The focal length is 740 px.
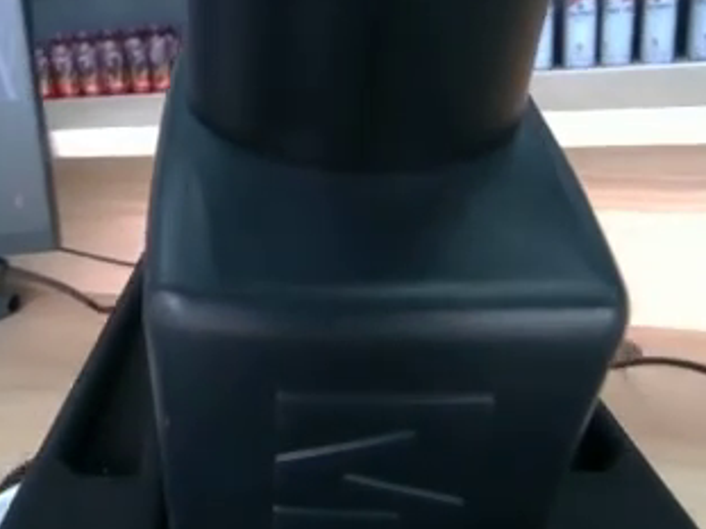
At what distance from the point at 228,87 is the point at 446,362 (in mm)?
29

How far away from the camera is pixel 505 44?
0.06 m

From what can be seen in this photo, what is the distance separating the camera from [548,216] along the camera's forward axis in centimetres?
6.3

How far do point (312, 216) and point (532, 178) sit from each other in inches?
0.80

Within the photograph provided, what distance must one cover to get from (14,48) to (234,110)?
0.48 meters

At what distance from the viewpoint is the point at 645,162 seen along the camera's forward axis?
52.9 centimetres

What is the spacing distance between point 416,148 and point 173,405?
29 mm

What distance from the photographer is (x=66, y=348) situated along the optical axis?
0.56 meters

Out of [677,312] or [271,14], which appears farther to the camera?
[677,312]

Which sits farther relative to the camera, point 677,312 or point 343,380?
point 677,312

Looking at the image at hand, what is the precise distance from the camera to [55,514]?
0.230 feet

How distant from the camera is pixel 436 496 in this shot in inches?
2.60

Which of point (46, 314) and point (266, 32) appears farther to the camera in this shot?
point (46, 314)

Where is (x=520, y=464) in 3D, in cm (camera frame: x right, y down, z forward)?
(1.4, 1.7, 6.5)

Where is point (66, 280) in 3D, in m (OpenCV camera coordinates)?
(-0.264, 0.015, 0.654)

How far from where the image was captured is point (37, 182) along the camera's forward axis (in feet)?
1.62

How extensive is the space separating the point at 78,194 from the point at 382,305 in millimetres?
621

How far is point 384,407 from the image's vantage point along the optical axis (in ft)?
0.19

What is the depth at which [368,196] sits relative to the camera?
6.2 cm

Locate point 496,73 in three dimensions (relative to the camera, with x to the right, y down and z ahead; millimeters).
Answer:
(11, -16, 63)
